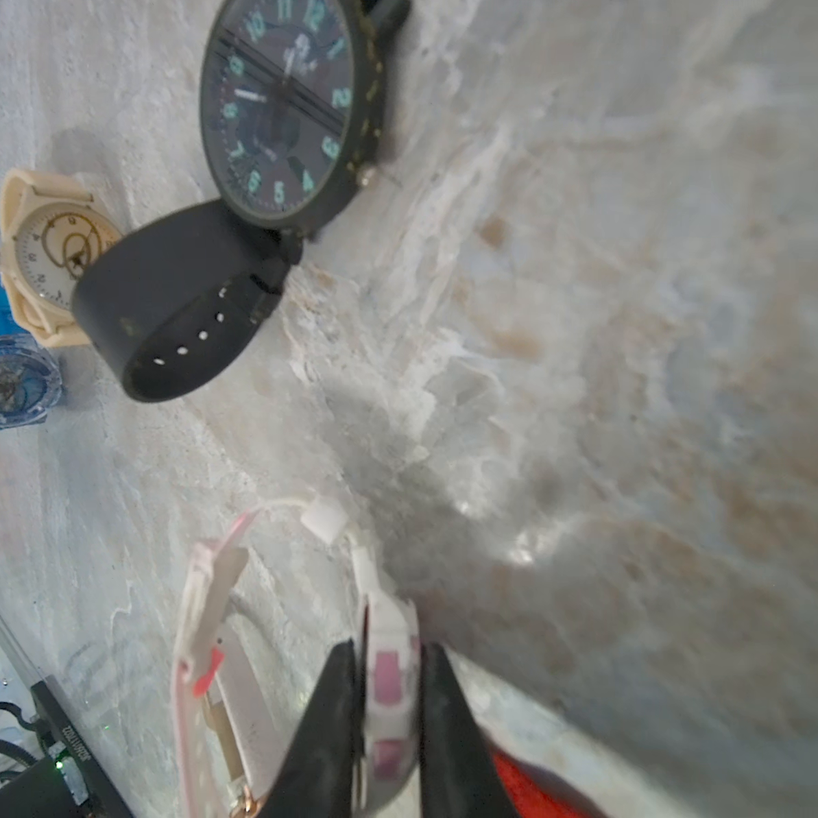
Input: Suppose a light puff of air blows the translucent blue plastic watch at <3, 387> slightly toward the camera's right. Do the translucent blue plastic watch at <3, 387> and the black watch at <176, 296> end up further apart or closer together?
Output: closer together
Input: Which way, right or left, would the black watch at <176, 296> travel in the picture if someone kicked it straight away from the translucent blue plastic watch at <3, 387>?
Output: right
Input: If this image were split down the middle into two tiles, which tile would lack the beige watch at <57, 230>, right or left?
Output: right
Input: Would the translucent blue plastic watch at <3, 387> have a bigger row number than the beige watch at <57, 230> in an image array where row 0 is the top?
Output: yes
